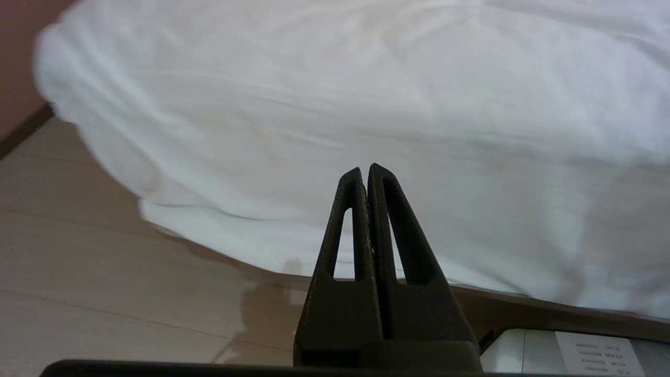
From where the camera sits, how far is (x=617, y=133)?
11.89 inches

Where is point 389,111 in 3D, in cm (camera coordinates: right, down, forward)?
(5.1, -7.9, 32.9)

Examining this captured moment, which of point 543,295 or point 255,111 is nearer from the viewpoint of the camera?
point 255,111

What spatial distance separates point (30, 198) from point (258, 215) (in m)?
0.86

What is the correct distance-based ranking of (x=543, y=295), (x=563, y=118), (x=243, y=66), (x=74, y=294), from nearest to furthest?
(x=563, y=118)
(x=243, y=66)
(x=543, y=295)
(x=74, y=294)

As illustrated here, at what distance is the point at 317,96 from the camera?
1.111ft

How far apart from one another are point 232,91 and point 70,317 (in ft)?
2.35

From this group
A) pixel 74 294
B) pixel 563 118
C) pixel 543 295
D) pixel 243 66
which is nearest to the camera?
pixel 563 118

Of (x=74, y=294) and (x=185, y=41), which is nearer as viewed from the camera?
(x=185, y=41)

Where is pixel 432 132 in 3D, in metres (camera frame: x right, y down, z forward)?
(0.093, -0.059, 0.329)

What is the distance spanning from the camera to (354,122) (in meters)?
0.34

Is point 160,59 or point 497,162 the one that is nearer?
point 497,162

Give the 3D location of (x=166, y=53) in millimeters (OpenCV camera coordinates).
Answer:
(-186, -154, 374)

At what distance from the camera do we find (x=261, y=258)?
1.556ft

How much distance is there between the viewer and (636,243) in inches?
14.21

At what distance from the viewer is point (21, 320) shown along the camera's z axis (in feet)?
2.41

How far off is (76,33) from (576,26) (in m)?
0.56

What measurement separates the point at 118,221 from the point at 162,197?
0.52 meters

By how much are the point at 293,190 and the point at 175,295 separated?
1.687 ft

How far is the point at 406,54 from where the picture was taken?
1.119 feet

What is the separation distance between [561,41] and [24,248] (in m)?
1.16

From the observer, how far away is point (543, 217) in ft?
1.19

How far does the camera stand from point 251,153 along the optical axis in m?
0.40
